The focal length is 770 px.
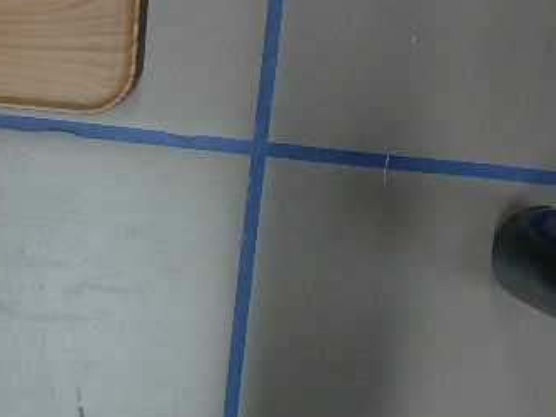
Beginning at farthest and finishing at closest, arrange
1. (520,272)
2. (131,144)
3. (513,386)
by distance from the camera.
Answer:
(513,386) → (131,144) → (520,272)

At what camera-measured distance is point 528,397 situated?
554 millimetres

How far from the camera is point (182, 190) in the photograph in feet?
1.71

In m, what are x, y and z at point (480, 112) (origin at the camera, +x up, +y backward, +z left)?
(0.066, -0.531, -0.138)

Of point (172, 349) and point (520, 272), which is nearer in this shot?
point (520, 272)

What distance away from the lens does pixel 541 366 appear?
552 mm

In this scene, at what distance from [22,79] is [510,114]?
1.081 ft

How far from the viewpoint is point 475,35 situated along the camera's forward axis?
0.53 m

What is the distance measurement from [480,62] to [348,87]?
9.1 centimetres

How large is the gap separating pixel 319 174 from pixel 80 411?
232 millimetres

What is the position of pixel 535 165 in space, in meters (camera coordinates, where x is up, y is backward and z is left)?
(0.029, -0.537, -0.177)

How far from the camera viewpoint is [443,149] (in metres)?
0.53

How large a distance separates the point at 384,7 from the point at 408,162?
0.347 feet

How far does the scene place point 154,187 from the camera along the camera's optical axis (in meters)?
0.52

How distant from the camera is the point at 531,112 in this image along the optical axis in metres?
0.53

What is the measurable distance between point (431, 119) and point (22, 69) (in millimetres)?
276

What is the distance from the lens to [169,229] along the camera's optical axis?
0.52m

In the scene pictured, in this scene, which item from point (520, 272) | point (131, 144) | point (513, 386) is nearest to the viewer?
point (520, 272)

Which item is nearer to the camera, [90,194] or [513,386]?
[90,194]

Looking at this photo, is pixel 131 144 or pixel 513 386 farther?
pixel 513 386

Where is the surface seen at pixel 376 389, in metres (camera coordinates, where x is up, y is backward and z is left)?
(-0.127, -0.546, -0.069)

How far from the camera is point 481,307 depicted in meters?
0.55

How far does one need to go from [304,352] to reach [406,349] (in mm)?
71
